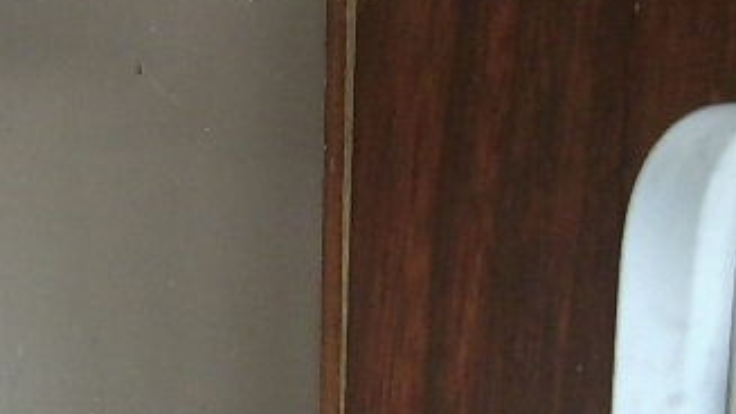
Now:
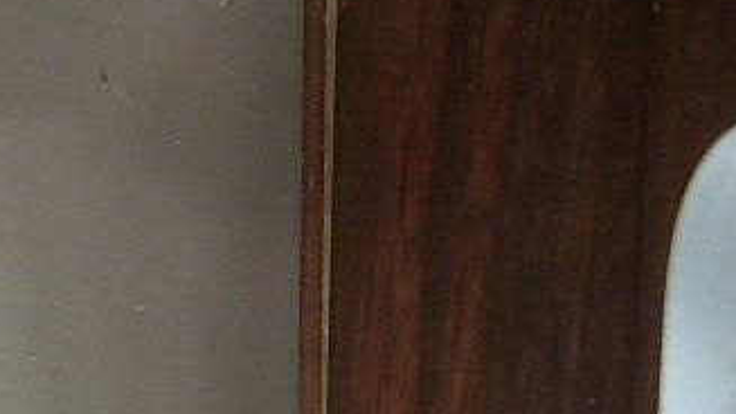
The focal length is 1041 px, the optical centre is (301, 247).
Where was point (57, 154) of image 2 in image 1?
[96, 140]
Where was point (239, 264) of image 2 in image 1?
[265, 243]
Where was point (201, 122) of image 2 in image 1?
[230, 111]
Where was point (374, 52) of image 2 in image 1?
[390, 46]
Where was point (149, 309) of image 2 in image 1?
[181, 284]
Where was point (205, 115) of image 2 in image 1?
[234, 105]
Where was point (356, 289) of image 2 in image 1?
[373, 267]
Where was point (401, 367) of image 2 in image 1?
[412, 339]
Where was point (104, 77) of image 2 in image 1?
[140, 69]
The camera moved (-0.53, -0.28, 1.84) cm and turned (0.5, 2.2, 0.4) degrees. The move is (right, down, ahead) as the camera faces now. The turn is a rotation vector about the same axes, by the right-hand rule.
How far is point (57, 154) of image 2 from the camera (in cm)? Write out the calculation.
Match in image 1: (96, 140)
Lens distortion: small
Without the rotation = (96, 140) rotated by (-0.5, -2.2, -0.4) degrees = (54, 150)
Disparity in y = 150 - 154 = -4 px, too small to triangulate
Depth ≈ 23.9 cm
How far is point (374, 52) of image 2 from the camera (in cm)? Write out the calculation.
Match in image 1: (390, 46)
Lens distortion: small
Without the rotation = (390, 46) rotated by (-0.5, -2.2, -0.4) degrees = (348, 55)
Disparity in x = 348 - 374 = -26 px
Pixels from centre = 348 - 301 = 47 px
Depth = (focal length × move right - pixels from centre × move ahead) / disparity = (1041 × (-0.53) - 47 × 1.84) / (-26) = (-551.73 - 86.48) / (-26) = -638.21 / (-26) = 24.5 cm
